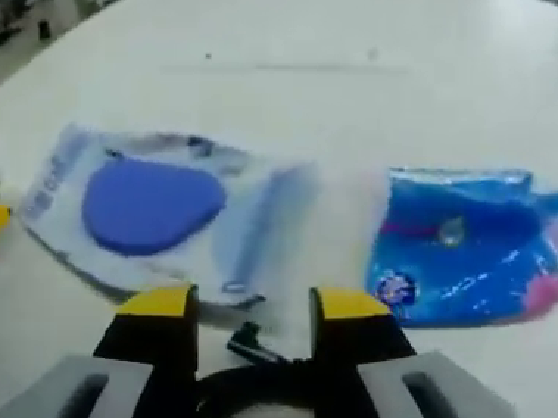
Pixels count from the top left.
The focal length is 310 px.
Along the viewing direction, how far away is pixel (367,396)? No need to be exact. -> 2 in
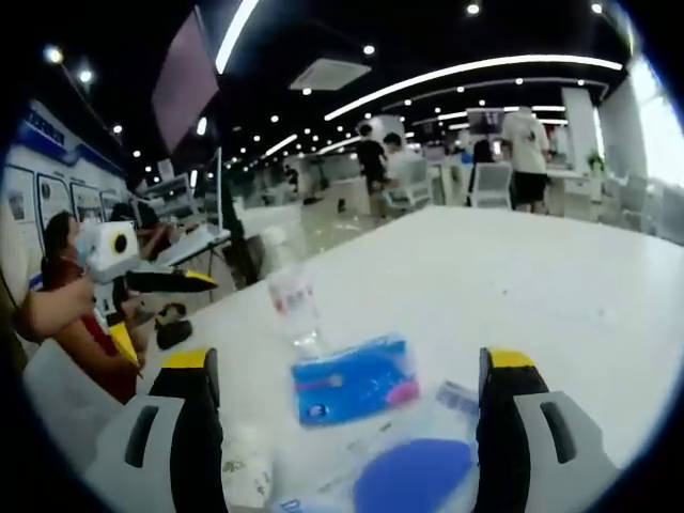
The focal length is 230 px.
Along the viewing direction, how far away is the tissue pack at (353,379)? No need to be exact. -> 9 in
